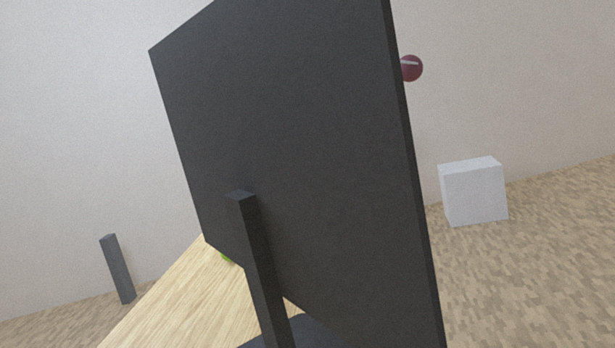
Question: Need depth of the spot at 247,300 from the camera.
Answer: Roughly 86.3 cm

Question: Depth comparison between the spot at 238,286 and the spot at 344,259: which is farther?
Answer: The spot at 238,286

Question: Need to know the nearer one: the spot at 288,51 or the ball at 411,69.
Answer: The spot at 288,51

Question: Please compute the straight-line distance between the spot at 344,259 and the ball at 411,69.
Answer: Roughly 73.7 cm

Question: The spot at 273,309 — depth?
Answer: Roughly 57.3 cm

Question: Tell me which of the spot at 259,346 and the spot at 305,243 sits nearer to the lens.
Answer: The spot at 305,243

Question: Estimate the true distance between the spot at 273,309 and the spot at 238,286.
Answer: Roughly 37.7 cm

